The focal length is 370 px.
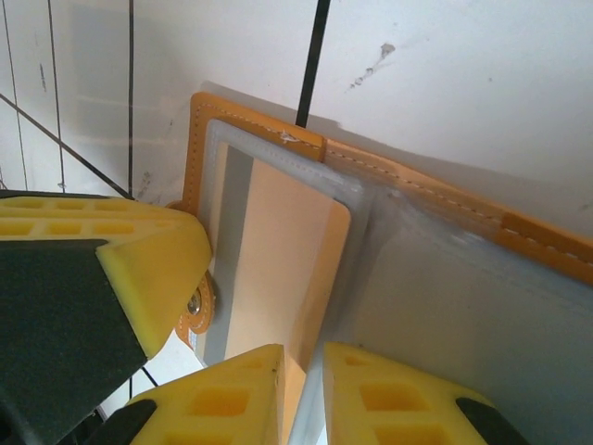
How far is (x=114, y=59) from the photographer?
0.536ft

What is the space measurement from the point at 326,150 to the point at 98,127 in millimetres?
152

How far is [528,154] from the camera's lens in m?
0.064

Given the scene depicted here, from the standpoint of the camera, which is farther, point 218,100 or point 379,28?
point 218,100

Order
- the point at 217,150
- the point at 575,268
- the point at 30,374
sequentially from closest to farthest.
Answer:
the point at 575,268 → the point at 30,374 → the point at 217,150

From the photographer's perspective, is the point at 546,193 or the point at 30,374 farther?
the point at 30,374

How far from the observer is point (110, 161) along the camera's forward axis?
0.613 ft

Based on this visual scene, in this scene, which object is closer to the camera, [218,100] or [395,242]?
[395,242]

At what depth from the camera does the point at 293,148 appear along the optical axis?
0.316 ft

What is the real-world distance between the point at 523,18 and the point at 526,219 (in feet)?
0.112

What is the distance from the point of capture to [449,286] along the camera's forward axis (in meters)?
0.074

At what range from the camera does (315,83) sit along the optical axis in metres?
0.092

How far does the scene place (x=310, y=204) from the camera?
91 millimetres

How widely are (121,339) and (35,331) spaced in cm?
1.9

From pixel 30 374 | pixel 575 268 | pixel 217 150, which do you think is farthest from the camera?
pixel 217 150

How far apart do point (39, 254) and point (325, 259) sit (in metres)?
0.065

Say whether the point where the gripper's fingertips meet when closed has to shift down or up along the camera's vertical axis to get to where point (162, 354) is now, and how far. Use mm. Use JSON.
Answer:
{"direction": "down", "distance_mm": 32}

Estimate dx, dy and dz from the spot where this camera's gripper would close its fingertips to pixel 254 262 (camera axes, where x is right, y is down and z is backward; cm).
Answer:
(-1.5, -2.3, -1.8)

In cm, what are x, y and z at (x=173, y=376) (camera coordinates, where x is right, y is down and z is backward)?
(-6.2, 7.6, -18.4)

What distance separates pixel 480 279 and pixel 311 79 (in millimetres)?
62

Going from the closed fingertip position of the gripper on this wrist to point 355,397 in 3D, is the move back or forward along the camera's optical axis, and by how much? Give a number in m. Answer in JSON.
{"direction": "back", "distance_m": 0.029}

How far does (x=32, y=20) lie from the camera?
228mm

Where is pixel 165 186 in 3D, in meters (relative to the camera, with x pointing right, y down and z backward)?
(-0.055, -0.017, -0.153)

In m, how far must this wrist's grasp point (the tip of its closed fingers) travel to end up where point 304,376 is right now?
0.013

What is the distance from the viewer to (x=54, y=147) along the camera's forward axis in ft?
0.809

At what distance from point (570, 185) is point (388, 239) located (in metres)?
0.034

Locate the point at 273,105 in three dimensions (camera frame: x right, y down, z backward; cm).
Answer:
(-0.6, -3.4, -10.3)
